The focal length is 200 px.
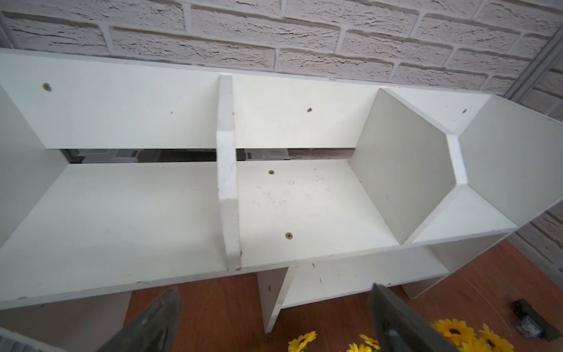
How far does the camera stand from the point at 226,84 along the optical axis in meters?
0.18

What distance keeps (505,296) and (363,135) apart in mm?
542

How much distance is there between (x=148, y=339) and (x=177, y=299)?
0.02 metres

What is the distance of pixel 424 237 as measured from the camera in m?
0.23

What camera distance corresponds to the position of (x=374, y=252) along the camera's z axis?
0.700 ft

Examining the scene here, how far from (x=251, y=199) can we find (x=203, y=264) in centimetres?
8.4

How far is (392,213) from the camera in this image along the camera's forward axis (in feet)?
0.74

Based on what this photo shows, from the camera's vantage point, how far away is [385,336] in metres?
0.08

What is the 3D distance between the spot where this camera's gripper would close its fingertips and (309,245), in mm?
110

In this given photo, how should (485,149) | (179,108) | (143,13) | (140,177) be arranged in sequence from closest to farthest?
(179,108) → (140,177) → (485,149) → (143,13)

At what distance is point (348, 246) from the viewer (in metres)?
0.21

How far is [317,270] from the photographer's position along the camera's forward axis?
31.8cm

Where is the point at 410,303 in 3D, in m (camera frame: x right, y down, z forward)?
(0.278, 0.249, 0.415)

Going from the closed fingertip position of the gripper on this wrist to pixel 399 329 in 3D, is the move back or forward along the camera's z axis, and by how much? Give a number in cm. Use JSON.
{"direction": "back", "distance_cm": 2.2}

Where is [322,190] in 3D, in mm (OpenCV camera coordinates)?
(58, 16, 260)

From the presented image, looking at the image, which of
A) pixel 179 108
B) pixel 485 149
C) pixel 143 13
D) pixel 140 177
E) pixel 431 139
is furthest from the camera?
pixel 143 13

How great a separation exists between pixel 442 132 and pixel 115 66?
29.2 centimetres

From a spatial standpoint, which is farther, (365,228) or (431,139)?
(365,228)

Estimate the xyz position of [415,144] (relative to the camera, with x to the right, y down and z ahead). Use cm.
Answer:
(13.4, -3.0, 19.4)

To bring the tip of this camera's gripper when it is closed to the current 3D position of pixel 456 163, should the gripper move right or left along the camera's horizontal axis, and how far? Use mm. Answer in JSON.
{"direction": "right", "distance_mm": 147}

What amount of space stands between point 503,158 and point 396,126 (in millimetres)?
201

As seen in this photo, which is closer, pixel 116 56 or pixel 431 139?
pixel 431 139

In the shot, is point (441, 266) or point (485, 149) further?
point (441, 266)

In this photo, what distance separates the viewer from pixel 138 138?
219 millimetres

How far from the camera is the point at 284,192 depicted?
0.25 metres

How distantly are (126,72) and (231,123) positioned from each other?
0.13 m

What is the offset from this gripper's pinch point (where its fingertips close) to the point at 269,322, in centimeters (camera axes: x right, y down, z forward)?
(-1.4, 16.4, 21.6)
